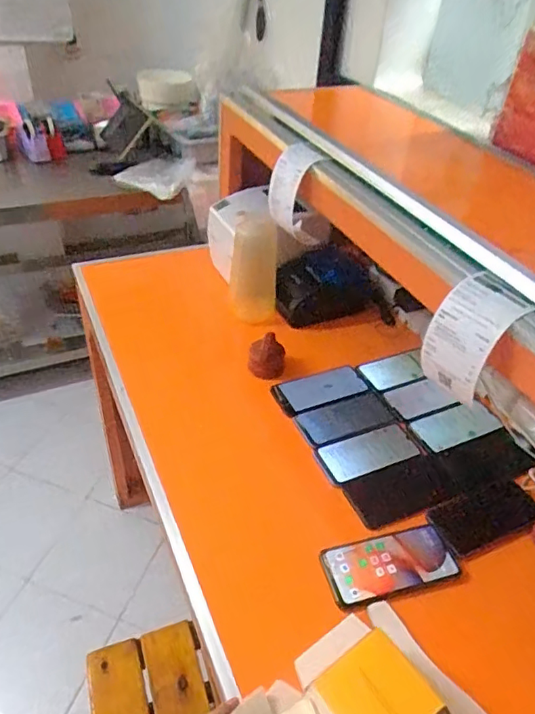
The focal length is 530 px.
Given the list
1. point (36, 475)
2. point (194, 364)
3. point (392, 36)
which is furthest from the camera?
point (36, 475)

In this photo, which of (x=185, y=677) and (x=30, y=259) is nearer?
(x=185, y=677)

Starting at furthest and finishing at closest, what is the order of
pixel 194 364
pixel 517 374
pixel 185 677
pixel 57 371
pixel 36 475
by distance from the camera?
pixel 57 371
pixel 36 475
pixel 194 364
pixel 185 677
pixel 517 374

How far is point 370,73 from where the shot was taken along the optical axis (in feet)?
3.76

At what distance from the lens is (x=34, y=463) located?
1.69 m

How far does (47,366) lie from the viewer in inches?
73.60

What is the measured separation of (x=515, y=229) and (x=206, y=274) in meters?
0.64

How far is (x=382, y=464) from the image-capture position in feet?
2.61

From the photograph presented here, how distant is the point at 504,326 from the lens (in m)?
0.54

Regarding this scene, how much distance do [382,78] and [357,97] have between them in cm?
11.2

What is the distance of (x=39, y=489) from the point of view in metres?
1.66

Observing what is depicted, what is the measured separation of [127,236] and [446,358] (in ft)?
4.72

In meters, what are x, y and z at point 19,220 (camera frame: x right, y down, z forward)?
(-0.691, -0.381, 1.492)

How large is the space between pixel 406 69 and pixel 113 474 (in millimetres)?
1363

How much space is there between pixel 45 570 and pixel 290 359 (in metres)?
0.99

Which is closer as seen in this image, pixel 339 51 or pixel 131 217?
pixel 339 51

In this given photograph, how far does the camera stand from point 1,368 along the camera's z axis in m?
1.82

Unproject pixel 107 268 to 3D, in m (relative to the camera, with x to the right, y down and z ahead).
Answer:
(-0.359, -0.198, 1.197)

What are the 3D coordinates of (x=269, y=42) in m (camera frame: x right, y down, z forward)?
(0.005, -0.898, 1.526)

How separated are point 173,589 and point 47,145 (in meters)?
1.42

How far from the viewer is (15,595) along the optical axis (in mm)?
1432

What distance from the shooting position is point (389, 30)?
1.08 m

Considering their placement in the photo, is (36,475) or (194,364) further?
(36,475)
